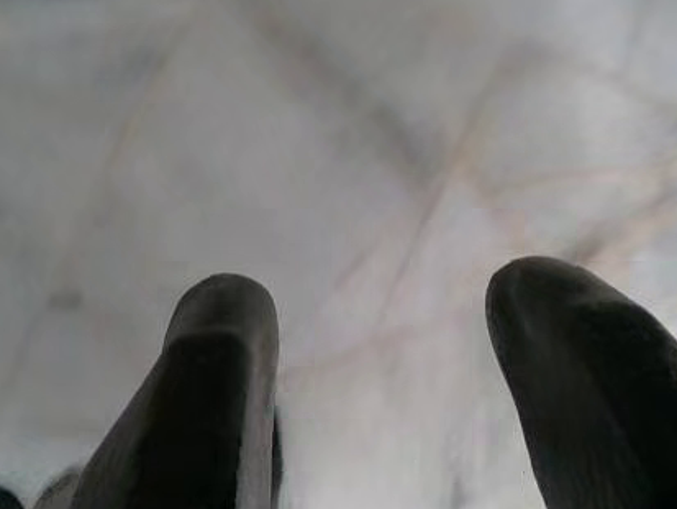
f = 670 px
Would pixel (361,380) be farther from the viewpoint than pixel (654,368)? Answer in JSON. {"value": true}
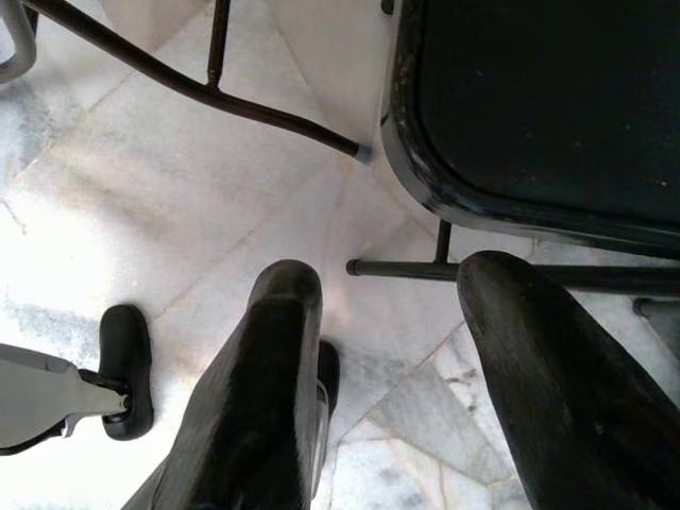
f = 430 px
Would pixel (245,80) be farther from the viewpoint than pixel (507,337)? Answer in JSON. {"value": true}
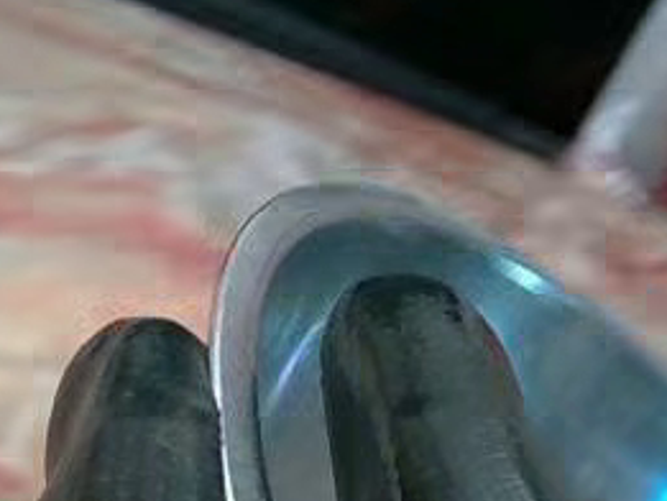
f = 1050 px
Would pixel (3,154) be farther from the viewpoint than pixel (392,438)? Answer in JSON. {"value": true}
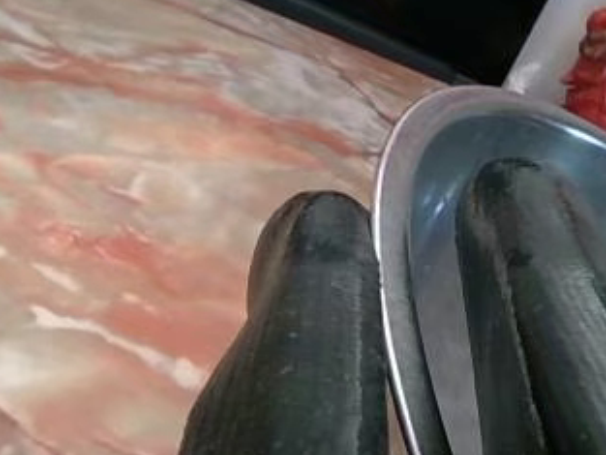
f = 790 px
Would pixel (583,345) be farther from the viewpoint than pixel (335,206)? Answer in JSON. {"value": false}
